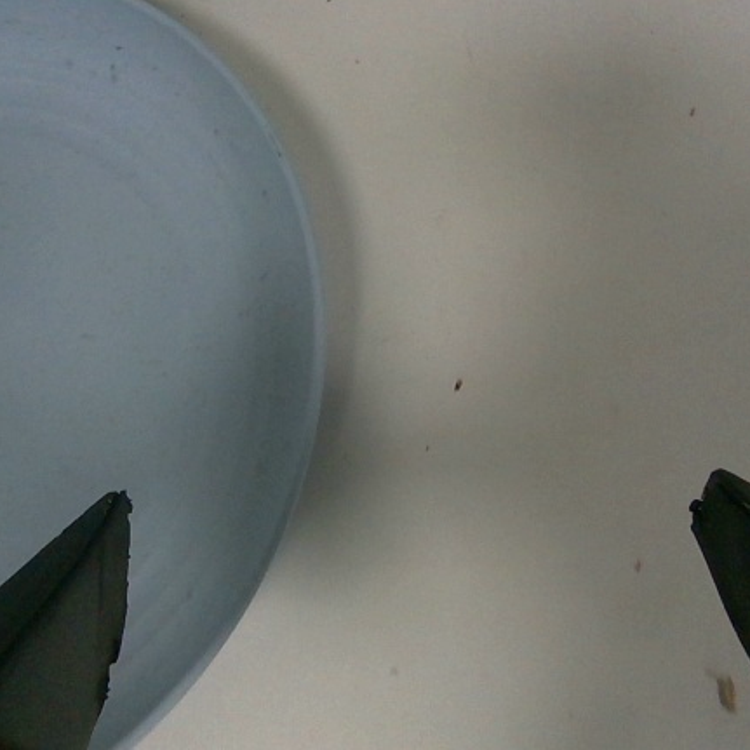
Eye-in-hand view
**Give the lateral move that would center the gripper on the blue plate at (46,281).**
It's 8.5 centimetres left.

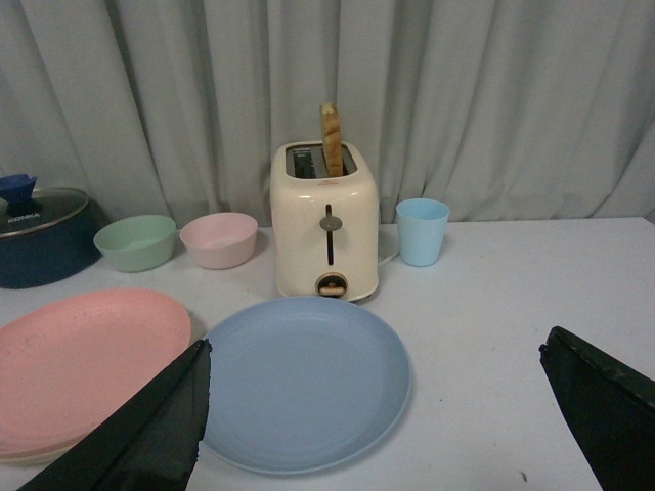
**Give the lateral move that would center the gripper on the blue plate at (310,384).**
It's 2.7 centimetres left.

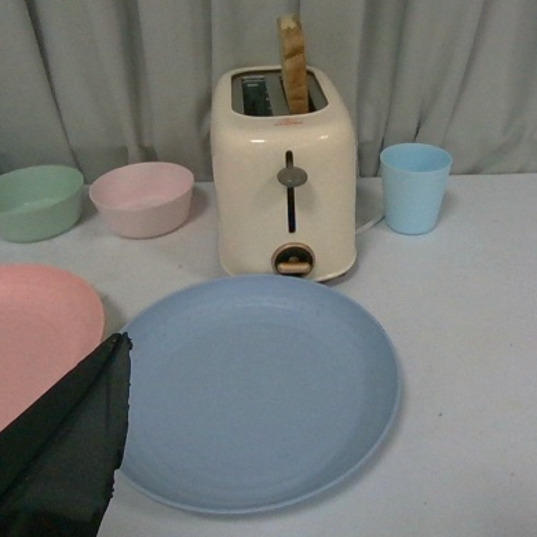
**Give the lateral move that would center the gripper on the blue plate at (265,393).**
It's 2.7 centimetres left.

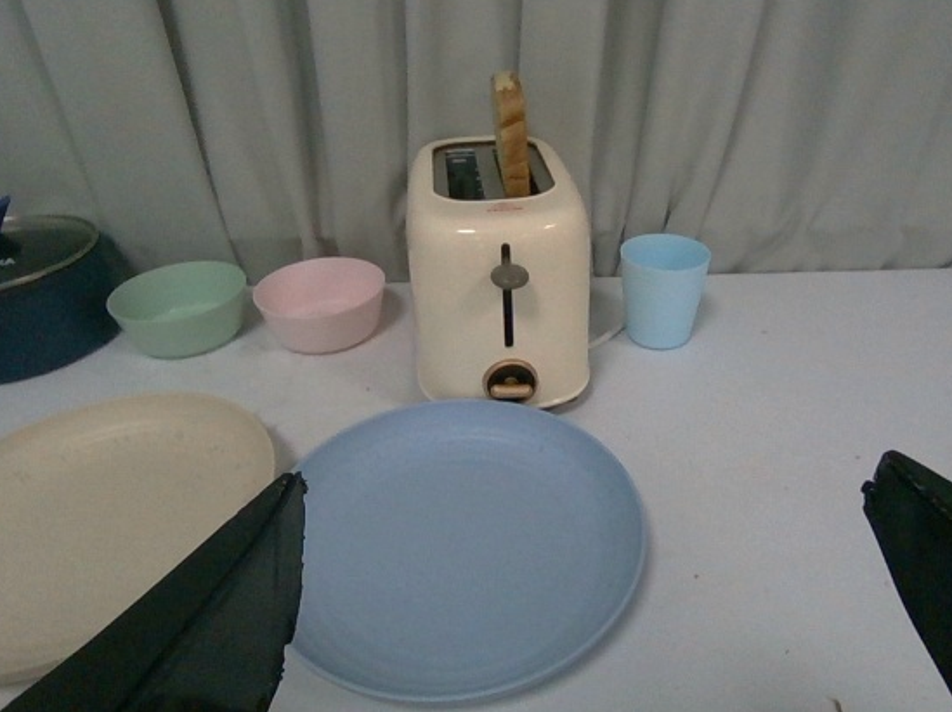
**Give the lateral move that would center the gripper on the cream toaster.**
It's 1.2 centimetres left.

